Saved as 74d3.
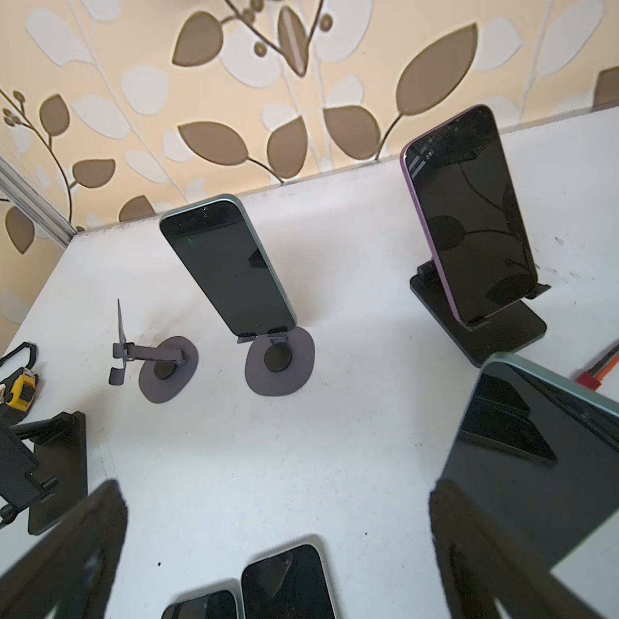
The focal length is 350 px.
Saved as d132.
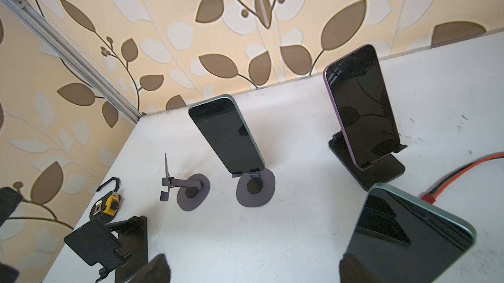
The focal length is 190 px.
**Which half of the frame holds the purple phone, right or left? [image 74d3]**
right

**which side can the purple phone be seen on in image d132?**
right

